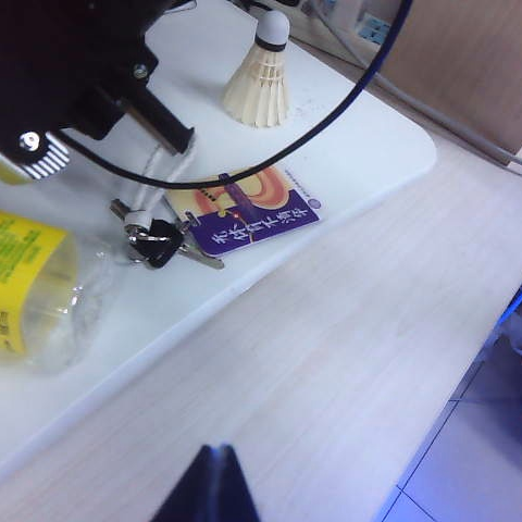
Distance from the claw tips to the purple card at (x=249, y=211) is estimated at 0.272 m.
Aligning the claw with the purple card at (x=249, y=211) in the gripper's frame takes 0.007 m left and 0.061 m down.
